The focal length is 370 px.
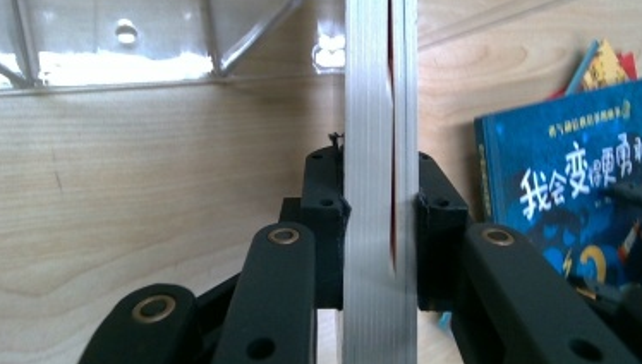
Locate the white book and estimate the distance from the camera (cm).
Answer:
(378, 139), 8.4 cm

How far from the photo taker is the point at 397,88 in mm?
84

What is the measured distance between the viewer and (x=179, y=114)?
7.32 inches

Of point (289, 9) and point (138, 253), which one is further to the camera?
point (289, 9)

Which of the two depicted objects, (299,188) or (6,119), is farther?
(299,188)

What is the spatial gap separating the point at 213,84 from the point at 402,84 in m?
0.13

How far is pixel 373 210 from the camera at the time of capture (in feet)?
0.28

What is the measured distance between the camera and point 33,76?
0.528ft

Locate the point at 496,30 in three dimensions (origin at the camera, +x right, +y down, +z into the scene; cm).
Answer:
(13.1, -11.3, 27.0)

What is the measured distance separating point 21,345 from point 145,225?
0.07 metres

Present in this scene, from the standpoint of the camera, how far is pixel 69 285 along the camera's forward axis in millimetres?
174

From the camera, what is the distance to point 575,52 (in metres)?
0.31

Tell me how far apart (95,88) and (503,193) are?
0.24 m

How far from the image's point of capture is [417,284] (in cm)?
8.5

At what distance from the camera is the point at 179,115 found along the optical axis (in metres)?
0.19

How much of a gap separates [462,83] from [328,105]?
0.11 meters

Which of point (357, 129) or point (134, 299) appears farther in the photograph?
point (357, 129)

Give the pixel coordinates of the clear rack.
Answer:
(139, 45)

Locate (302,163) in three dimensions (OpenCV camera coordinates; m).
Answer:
(-0.010, -0.010, 0.215)
